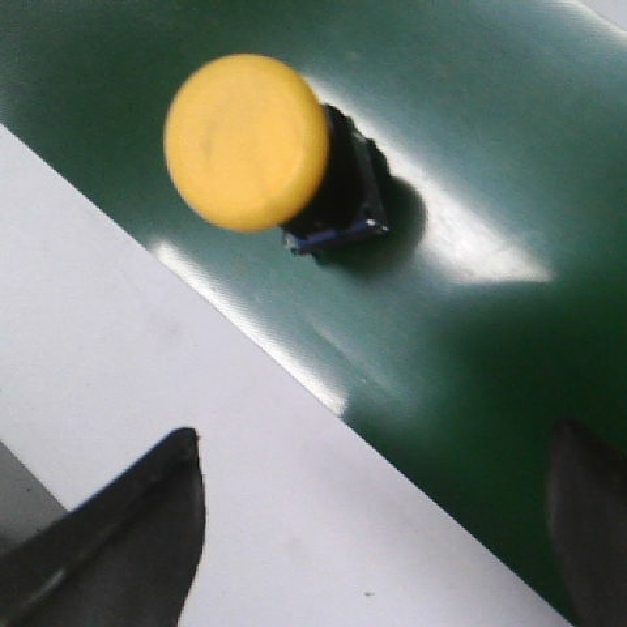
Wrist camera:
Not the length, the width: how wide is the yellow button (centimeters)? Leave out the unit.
3.6
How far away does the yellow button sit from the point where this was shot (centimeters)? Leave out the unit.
13.6
